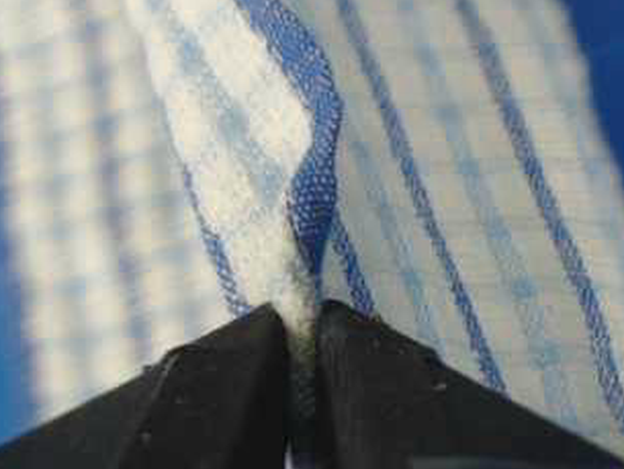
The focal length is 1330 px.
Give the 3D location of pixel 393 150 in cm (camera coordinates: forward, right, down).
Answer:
(26.6, 1.6, -1.7)

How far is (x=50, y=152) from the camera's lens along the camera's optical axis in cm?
29.5

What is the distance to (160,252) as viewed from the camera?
27.6 cm

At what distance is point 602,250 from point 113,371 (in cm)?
10.0

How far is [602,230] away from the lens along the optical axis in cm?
24.8

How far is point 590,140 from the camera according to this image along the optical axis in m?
0.256

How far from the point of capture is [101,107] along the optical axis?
0.969 ft

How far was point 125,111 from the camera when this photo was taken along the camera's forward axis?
293 mm

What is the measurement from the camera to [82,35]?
0.998ft

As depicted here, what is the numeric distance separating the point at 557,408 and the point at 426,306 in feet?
0.104

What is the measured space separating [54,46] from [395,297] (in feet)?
0.352

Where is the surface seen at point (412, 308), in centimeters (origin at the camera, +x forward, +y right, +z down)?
(25.1, 1.9, 1.4)

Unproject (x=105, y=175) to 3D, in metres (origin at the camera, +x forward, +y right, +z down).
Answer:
(0.289, -0.045, -0.013)

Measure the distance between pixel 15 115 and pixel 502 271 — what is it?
0.395ft

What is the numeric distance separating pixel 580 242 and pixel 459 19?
5.7 cm

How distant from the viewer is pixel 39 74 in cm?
30.4

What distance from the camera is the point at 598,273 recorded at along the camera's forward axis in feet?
0.803

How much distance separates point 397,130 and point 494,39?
1.06 inches
